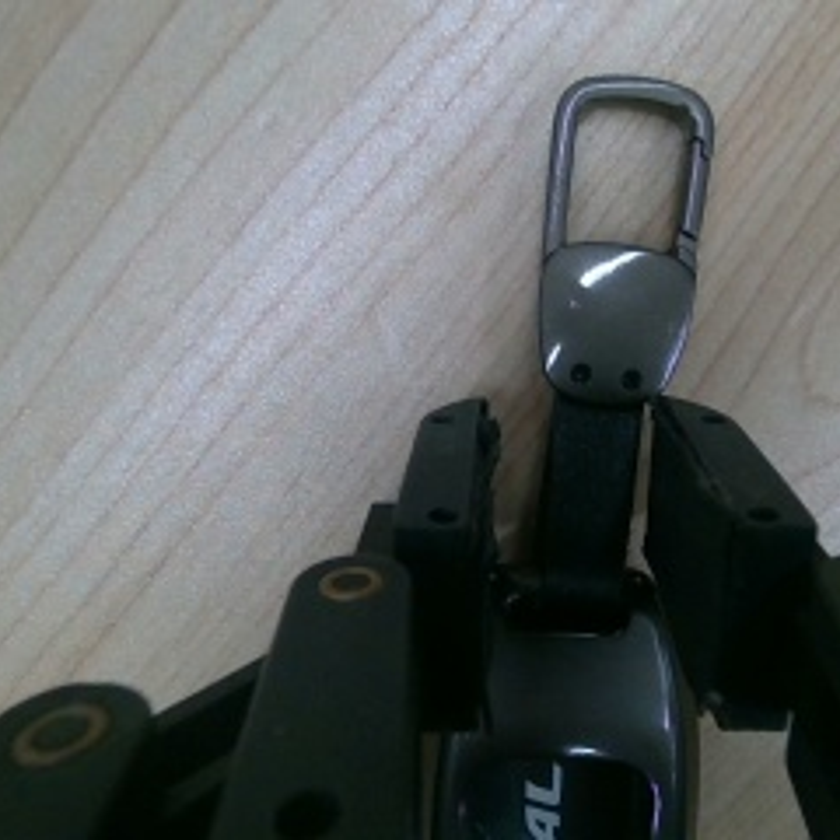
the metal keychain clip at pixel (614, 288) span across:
2 cm.
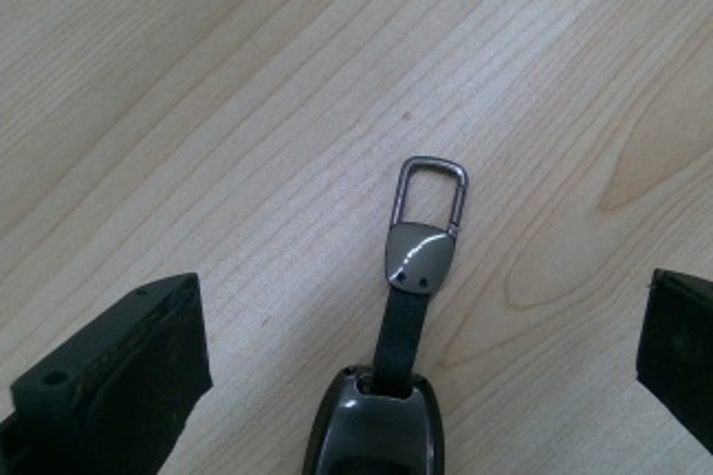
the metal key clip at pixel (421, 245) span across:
2 cm.
